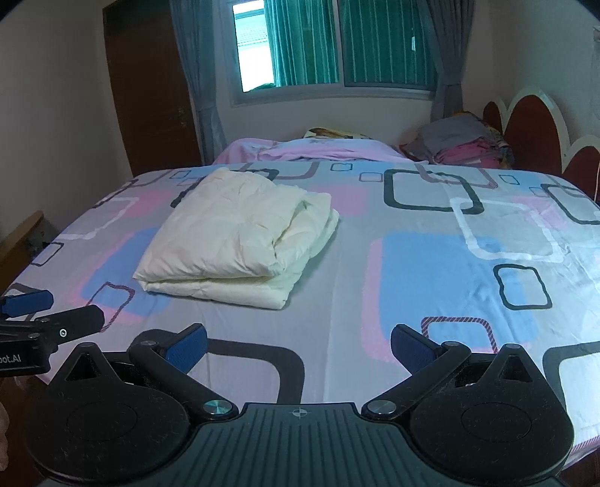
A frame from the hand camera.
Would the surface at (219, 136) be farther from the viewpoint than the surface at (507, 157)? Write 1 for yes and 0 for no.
1

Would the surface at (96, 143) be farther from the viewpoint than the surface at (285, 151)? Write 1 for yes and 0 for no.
1

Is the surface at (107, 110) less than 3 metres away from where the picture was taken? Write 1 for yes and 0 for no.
1

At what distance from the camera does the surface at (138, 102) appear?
The camera is 1.80 metres from the surface at (138, 102).

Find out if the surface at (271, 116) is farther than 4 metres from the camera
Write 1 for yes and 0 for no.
0

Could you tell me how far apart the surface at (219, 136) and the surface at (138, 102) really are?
They're about 0.85 metres apart.

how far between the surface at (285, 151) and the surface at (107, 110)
approx 2.05 metres

